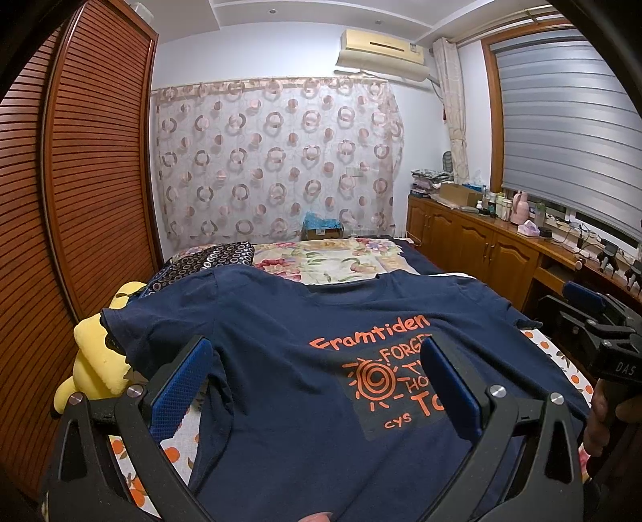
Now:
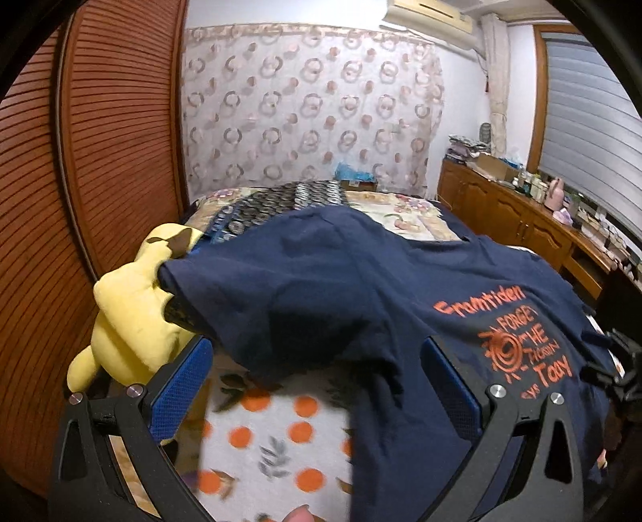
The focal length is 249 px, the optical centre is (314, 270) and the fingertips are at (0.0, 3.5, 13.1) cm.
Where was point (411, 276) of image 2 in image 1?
[297, 317]
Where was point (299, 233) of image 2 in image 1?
[194, 289]
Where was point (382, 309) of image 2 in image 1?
[224, 344]
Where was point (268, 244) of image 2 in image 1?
[172, 298]
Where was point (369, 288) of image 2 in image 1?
[215, 327]
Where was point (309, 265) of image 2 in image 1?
[190, 312]
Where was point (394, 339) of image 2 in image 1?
[234, 369]
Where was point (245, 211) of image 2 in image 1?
[170, 273]
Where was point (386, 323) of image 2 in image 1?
[223, 352]
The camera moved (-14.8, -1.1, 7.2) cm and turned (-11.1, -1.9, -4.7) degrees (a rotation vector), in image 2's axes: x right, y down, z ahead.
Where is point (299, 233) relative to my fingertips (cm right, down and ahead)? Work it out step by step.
In image 1: (194, 289)
Lens distortion: too large to triangulate
Depth ≈ 26.3 cm
Right of the camera = (x - centre x) * depth / focal length = (299 - 314) * 26.3 / 249 = -1.6 cm
Down from the camera = (y - centre y) * depth / focal length = (233 - 270) * 26.3 / 249 = -3.9 cm
Offset = (right, down, depth) - fingertips = (-1.6, -3.9, 26.3) - (0.0, 3.5, 13.1) = (-1.6, -7.4, 13.2) cm
Between the fingers? no
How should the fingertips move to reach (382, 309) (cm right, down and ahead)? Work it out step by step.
In image 1: (224, 344)
Lens distortion: too large to triangulate
Depth ≈ 19.2 cm
Right of the camera ≈ 5.5 cm
Down from the camera ≈ 3.1 cm
Offset = (right, down, depth) - fingertips = (5.5, 3.1, 19.2) - (0.0, 3.5, 13.1) = (5.5, -0.4, 6.1) cm
Between the fingers? no
